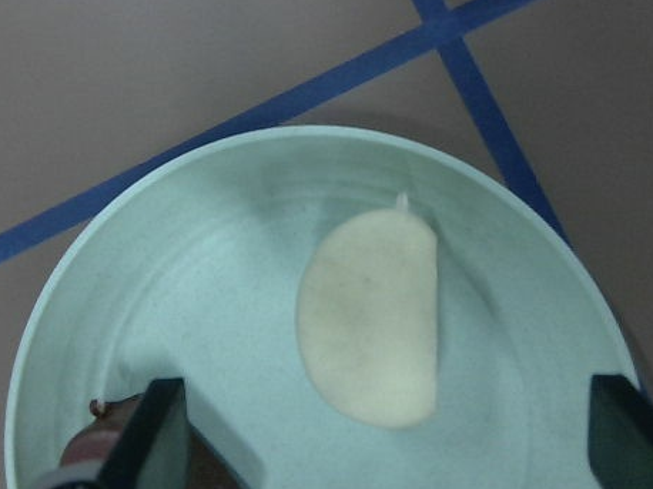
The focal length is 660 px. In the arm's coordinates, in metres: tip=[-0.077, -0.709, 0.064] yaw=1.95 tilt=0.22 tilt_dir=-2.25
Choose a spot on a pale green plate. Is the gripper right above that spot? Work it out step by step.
Pale green plate: pixel (177, 284)
Where the gripper would land: (386, 365)
Offset right in the picture ~ -0.075 m
Offset up in the picture ~ 0.018 m
Picture right, in the arm's axes = (cos(yaw), sin(yaw)) = (cos(1.95), sin(1.95)) = (-0.370, 0.929)
Picture up, in the arm's axes = (-sin(yaw), cos(yaw)) = (-0.929, -0.370)
Move = offset right * picture right + offset up * picture up = -0.075 * (-0.370, 0.929) + 0.018 * (-0.929, -0.370) = (0.011, -0.076) m
Goal = tip + move = (-0.077, -0.709) + (0.011, -0.076) = (-0.066, -0.785) m
Length of the move = sqrt(0.011**2 + (-0.076)**2) = 0.077 m
Lined up (within 0.02 m)? 0.077 >= 0.02, so no
